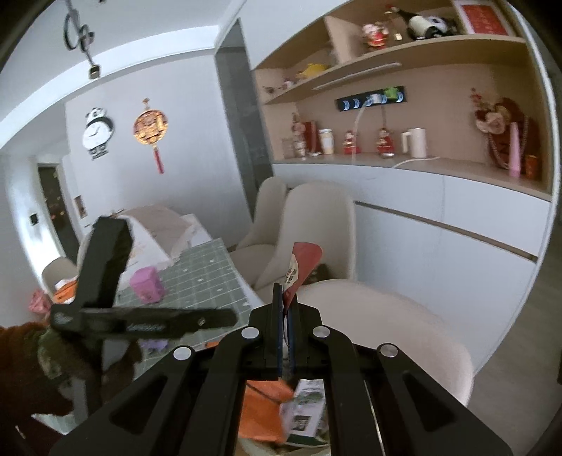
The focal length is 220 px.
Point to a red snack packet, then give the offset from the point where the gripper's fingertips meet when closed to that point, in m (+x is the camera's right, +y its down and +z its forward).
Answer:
[301,261], offset (0.009, -0.023, -0.022)

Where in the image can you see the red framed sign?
(484, 15)

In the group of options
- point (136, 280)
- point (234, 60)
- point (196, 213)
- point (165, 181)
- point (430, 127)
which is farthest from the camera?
point (196, 213)

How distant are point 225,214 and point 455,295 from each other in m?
2.302

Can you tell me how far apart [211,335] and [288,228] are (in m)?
0.734

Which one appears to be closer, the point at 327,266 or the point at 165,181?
the point at 327,266

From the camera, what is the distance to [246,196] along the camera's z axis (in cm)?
242.3

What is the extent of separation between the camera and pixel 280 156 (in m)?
1.597

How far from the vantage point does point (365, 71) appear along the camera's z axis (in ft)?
2.485

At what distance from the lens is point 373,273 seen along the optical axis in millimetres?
1052

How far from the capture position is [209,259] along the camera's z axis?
2.441 feet

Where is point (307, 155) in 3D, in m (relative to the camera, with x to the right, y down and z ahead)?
(0.183, -0.576, 1.475)

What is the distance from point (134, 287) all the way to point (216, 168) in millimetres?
1976

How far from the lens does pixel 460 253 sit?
58.7 centimetres

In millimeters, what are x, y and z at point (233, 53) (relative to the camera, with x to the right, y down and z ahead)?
(-478, -1814, 1546)

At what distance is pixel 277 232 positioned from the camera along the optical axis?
136.3 centimetres

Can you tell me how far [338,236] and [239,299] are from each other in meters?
0.558

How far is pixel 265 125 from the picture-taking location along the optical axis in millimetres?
1475

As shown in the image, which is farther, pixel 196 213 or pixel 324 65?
pixel 196 213
